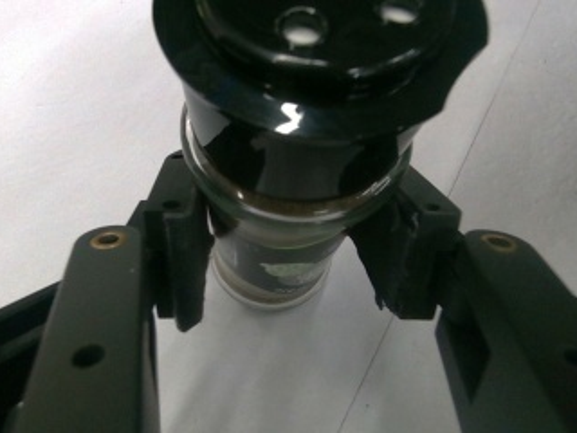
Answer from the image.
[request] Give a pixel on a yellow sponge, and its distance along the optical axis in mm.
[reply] No yellow sponge visible.
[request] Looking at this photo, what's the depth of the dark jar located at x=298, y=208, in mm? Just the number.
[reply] 56
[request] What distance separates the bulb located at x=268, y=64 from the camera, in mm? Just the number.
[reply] Bulb not visible.
